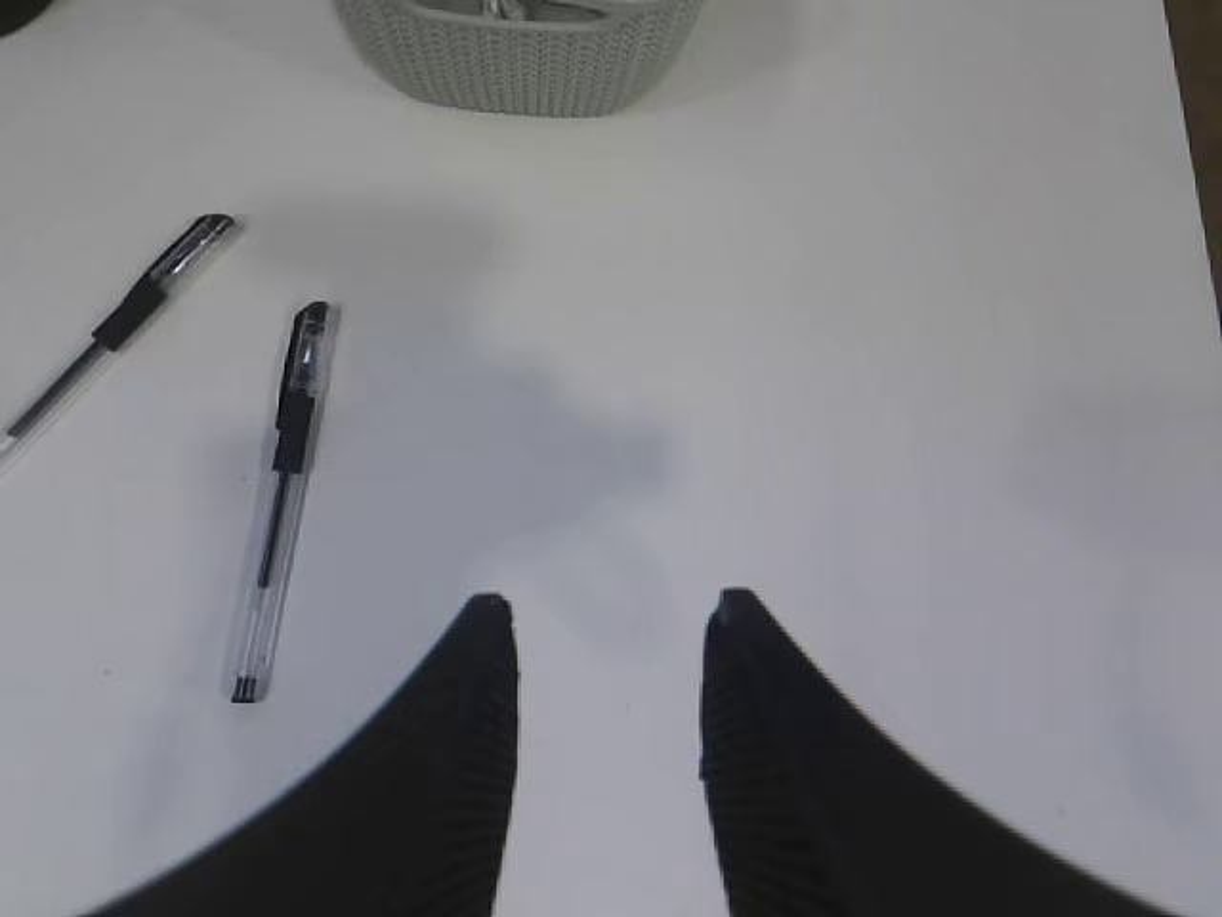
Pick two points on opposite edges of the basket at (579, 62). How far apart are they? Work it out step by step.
True size ≈ 12.0 cm
Edge pixels: (365, 59), (673, 59)
Size in the image = 673 - 365 = 308 px
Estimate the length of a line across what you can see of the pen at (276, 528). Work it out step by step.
True size ≈ 14.9 cm
Edge pixels: (244, 702), (319, 302)
Size in the image = √((319 - 244)² + (702 - 302)²) = 407 px
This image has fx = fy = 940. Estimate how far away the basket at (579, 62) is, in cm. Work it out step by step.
Depth = focal length × true size / size in the image = 940 × 12.0 / 308 = 36.6 cm
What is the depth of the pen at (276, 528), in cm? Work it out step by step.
Depth = focal length × true size / size in the image = 940 × 14.9 / 407 = 34.4 cm
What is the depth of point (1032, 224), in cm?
40.7
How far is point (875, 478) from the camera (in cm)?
37.2
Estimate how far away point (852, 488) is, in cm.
37.0
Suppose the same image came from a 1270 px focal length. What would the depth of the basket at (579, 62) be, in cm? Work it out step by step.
Depth = focal length × true size / size in the image = 1270 × 12.0 / 308 = 49.5 cm
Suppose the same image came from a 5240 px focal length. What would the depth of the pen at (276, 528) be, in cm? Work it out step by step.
Depth = focal length × true size / size in the image = 5240 × 14.9 / 407 = 191.8 cm
